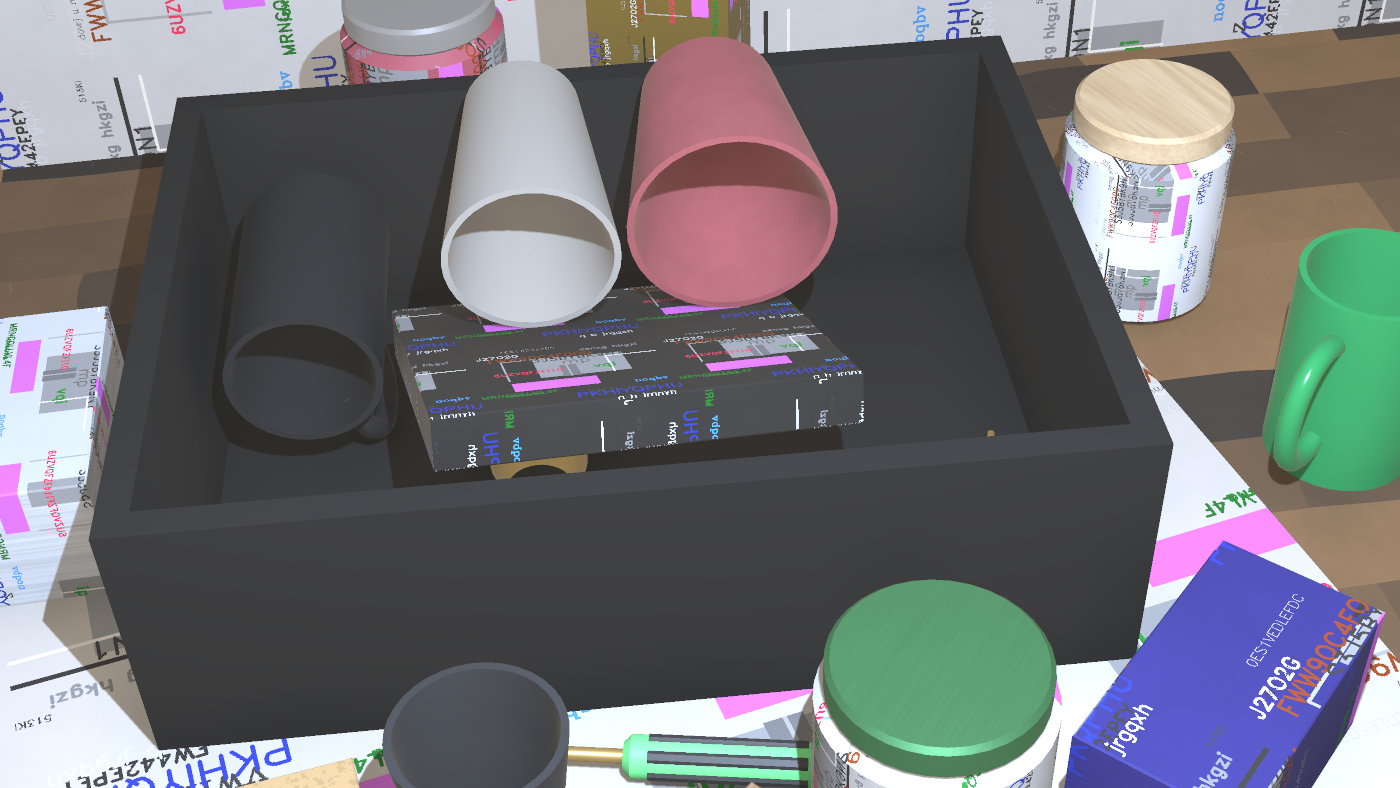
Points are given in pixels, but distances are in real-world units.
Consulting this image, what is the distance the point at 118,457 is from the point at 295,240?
166mm

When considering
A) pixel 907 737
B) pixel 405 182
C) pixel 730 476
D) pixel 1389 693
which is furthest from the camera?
pixel 405 182

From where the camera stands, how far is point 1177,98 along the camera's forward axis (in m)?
0.916

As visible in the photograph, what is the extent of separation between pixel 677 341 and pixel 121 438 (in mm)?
230

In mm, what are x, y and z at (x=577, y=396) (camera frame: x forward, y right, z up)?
(758, -48, -1)

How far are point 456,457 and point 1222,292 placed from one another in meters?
0.436

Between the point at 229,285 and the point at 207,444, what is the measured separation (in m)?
0.116

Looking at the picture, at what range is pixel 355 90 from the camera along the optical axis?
0.924m

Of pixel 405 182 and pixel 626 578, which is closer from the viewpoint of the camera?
pixel 626 578

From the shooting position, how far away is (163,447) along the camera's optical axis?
77.3cm

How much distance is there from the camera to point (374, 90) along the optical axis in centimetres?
92.4

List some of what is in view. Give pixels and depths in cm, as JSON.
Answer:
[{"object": "mug", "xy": [1340, 365], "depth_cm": 82.8}, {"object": "cup", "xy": [724, 193], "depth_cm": 90.7}]

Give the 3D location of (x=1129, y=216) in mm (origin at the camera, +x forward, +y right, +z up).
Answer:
(916, 204, 84)

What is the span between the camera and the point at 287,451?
0.905 metres

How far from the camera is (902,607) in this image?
0.685 metres

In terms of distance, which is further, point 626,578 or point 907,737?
point 626,578

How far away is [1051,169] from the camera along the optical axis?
0.858 metres

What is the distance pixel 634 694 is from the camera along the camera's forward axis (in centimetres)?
78.2
